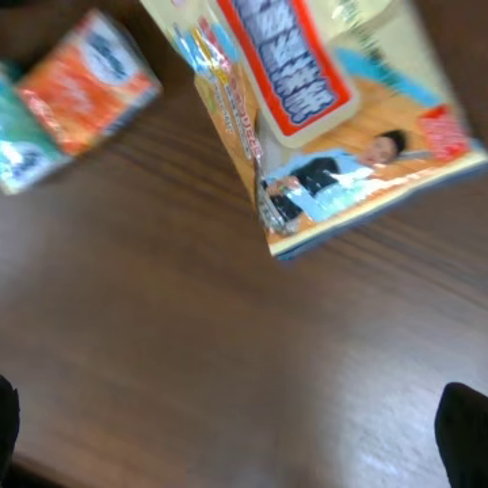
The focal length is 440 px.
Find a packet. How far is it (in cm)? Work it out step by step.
Position in the image: (332, 107)
Edge pixels: (219, 131), (420, 27)
Size in pixels = √((420 - 219)² + (131 - 27)²) = 226 px
Real size ≈ 12.4 cm
Depth = focal length · real size / size in pixels = 440 · 12.4 / 226 = 24.1 cm
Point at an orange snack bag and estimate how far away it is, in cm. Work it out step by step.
Position in the image: (91, 83)
Edge pixels: (45, 125), (132, 45)
Size in pixels = √((132 - 45)² + (125 - 45)²) = 118 px
Real size ≈ 7.5 cm
Depth = focal length · real size / size in pixels = 440 · 7.5 / 118 = 28.0 cm
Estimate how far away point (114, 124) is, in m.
0.281
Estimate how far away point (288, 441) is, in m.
0.348
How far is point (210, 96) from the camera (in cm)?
26.4
